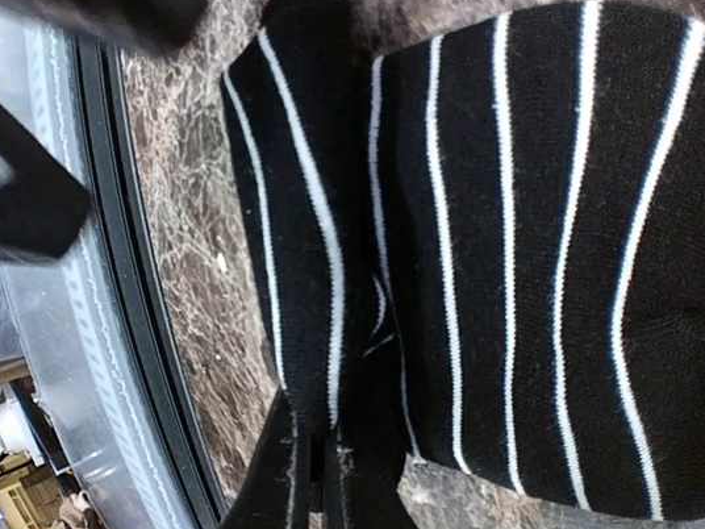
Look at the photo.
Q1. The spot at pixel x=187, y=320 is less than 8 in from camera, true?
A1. yes

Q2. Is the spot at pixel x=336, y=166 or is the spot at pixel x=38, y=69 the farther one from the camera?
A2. the spot at pixel x=38, y=69

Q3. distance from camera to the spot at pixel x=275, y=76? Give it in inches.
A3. 2.5 in

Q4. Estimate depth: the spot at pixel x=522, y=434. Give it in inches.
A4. 2.7 in

